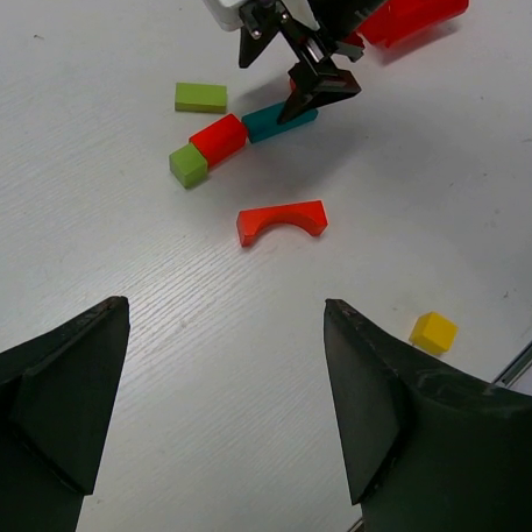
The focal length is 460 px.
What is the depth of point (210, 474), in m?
0.344
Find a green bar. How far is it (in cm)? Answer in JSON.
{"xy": [200, 97], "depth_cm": 44.3}
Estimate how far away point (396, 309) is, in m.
0.408
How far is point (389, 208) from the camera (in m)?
0.442
